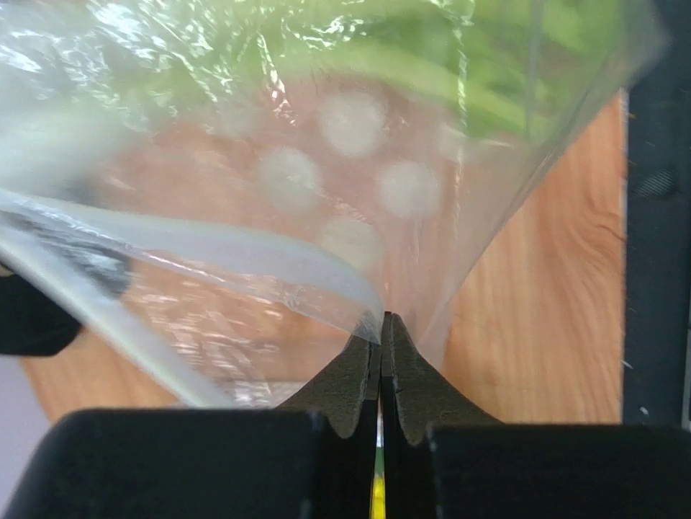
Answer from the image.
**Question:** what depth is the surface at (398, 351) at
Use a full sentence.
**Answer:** The camera sees the surface at (398, 351) at a depth of 106 mm.

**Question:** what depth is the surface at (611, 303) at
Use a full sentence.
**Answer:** The camera sees the surface at (611, 303) at a depth of 266 mm.

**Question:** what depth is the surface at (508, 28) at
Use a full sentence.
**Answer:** The camera sees the surface at (508, 28) at a depth of 237 mm.

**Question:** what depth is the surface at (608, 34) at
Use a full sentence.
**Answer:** The camera sees the surface at (608, 34) at a depth of 224 mm.

